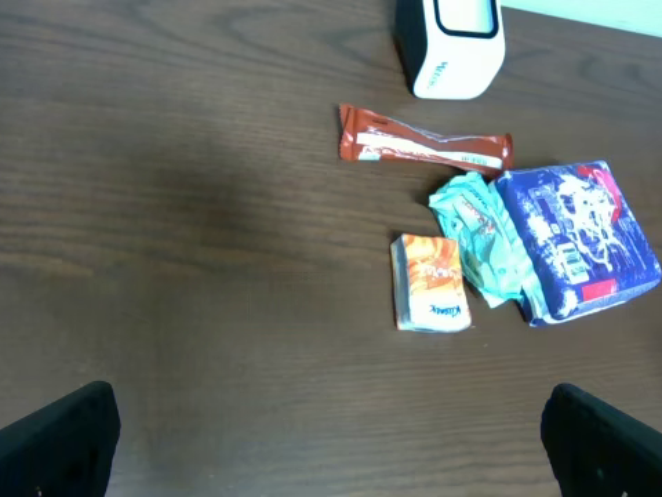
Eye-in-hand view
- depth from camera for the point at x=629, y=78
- 575mm.
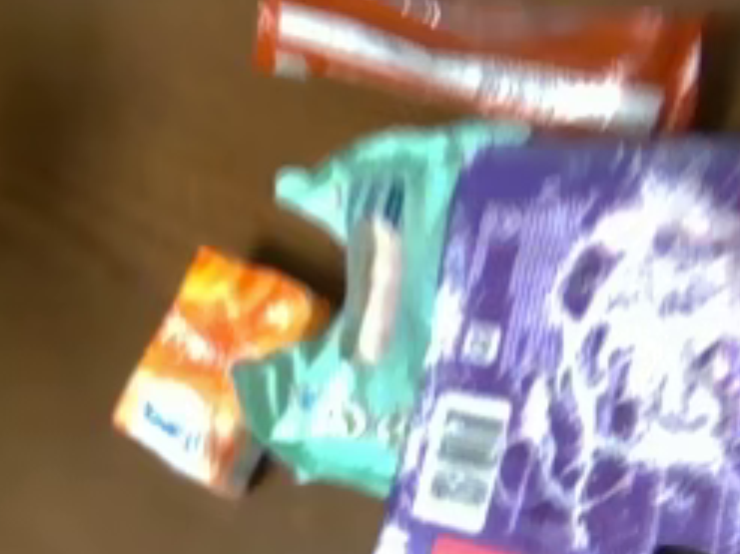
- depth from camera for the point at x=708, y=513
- 225mm.
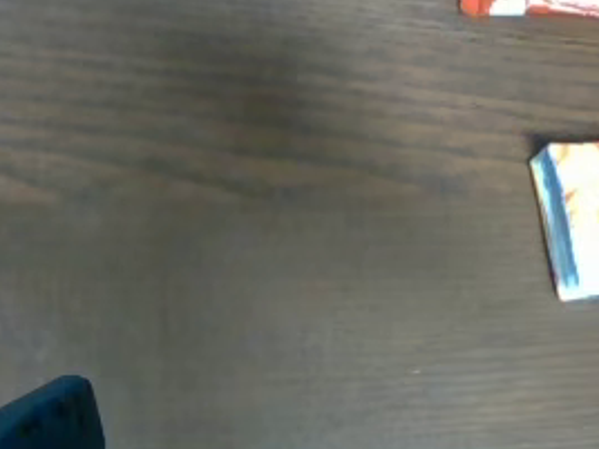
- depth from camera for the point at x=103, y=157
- 337mm.
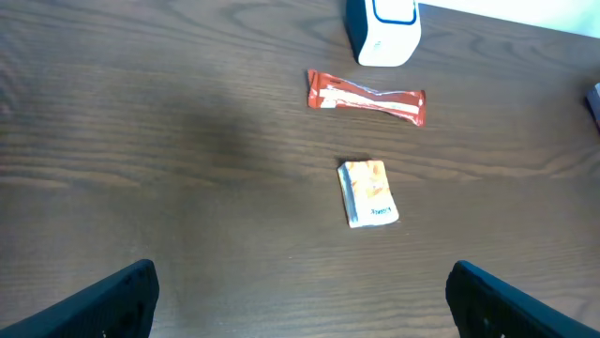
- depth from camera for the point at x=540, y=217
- 443mm.
